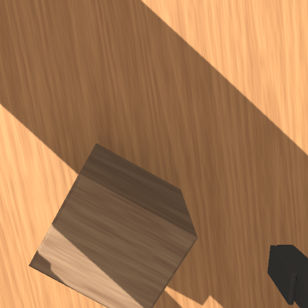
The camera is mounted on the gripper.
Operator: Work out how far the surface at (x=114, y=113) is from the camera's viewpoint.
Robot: 20.6 cm.
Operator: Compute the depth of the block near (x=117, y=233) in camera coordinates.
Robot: 15.1 cm.
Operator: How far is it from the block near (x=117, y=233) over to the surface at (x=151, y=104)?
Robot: 7.9 cm.
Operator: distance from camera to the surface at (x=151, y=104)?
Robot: 20.6 cm.
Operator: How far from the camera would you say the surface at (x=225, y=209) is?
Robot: 21.9 cm.
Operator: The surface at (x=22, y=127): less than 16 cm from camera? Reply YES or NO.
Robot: NO.
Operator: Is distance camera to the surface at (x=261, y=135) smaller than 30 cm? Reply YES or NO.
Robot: YES.
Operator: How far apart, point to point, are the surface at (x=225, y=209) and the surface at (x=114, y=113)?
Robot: 7.7 cm.
